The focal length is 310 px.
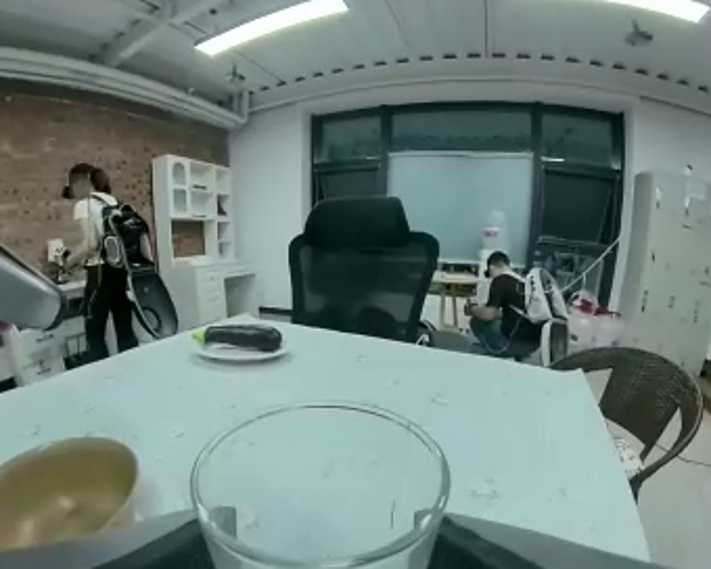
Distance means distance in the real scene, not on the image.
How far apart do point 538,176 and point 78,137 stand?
4.459 m

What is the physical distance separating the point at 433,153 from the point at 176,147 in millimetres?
2894

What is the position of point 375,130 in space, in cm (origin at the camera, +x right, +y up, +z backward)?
(25.1, 185.4, -380.3)

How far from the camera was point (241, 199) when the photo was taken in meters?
4.055

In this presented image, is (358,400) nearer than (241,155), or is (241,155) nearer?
(358,400)

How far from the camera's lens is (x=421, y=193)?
3.674 meters

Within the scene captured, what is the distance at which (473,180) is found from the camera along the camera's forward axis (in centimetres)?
346.6

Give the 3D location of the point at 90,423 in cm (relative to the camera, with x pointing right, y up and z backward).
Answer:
(-29.2, -13.9, -25.7)

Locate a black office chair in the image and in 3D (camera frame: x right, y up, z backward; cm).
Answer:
(362, 262), at (2.4, 7.3, -105.8)

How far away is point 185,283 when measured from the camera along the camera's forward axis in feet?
9.749

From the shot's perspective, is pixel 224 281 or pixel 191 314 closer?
pixel 191 314

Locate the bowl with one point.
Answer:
[49, 494]

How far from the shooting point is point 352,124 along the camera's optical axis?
12.748 feet

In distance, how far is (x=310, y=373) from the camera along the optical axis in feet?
1.400

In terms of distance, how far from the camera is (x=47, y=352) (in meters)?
1.601

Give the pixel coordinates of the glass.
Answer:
(323, 557)

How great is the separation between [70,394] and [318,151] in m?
4.166

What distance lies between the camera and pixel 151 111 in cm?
298.0

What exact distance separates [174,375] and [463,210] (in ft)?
11.740

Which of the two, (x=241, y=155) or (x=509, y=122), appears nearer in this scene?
(x=509, y=122)

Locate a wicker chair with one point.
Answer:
(649,400)
